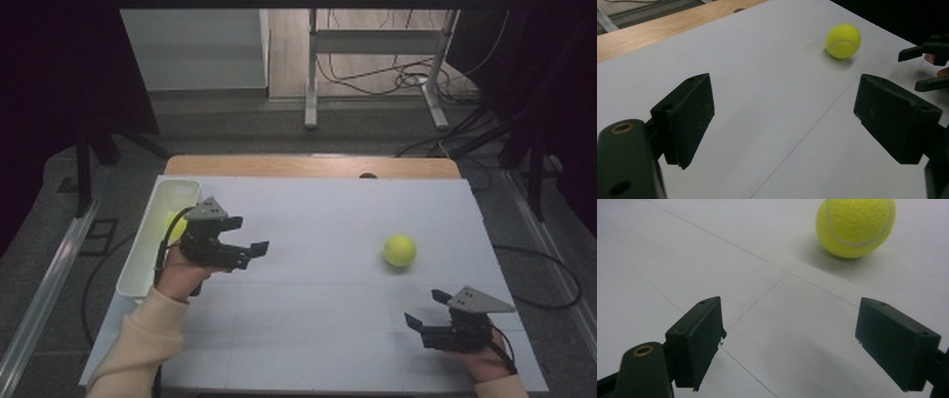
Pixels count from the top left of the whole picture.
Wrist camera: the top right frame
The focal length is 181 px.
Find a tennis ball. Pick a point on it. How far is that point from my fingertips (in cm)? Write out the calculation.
Where the fingertips would meet: pixel (780, 91), depth ≈ 10.8 cm
Tennis ball: pixel (844, 40), depth ≈ 33.3 cm
Forward = object depth - fingertip depth = 33.3 - 10.8 = 22.5 cm
Right of the fingertips ≈ 12.7 cm
Down from the fingertips ≈ -10.6 cm
Straight-line distance = √(forward² + right² + down²) = √(22.5² + 12.7² + (-10.6)²) = 27.9 cm
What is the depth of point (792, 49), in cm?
37.1
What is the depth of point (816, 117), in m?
0.279
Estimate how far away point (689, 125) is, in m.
0.077
